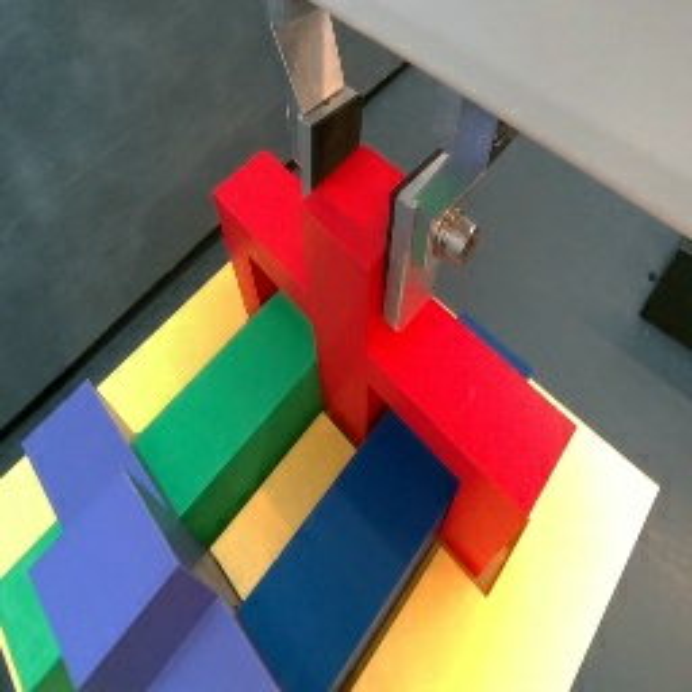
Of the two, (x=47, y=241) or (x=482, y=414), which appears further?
(x=47, y=241)

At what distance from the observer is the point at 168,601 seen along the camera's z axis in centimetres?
11.6

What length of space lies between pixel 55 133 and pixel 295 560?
0.280 meters

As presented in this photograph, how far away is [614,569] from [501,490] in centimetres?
8.1

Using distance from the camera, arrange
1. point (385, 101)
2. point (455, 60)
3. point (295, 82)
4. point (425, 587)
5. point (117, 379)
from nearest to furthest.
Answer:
point (455, 60) → point (295, 82) → point (425, 587) → point (117, 379) → point (385, 101)

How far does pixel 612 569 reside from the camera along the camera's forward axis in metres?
0.169

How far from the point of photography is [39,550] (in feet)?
0.526

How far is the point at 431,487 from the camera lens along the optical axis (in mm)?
160

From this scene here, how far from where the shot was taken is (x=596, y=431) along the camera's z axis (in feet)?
0.827

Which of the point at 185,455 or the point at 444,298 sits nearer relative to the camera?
the point at 185,455

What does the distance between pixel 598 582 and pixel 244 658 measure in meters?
0.138

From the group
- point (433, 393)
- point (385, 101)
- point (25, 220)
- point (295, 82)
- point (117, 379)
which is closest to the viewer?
point (295, 82)

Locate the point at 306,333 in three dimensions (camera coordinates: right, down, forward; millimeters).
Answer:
(-14, -5, 196)

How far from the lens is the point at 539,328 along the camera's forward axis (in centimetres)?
28.7

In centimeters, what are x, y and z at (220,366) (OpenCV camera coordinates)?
(-5.3, 0.6, 19.1)

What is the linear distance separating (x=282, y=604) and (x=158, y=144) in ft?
0.911

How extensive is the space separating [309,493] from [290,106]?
0.403ft

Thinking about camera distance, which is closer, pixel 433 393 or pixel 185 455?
pixel 433 393

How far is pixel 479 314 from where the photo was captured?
296 millimetres

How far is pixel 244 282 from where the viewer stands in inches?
8.79

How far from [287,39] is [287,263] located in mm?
68

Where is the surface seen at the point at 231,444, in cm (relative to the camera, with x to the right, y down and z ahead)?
(-4.4, 3.0, 17.5)

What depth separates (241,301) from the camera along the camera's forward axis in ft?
0.809
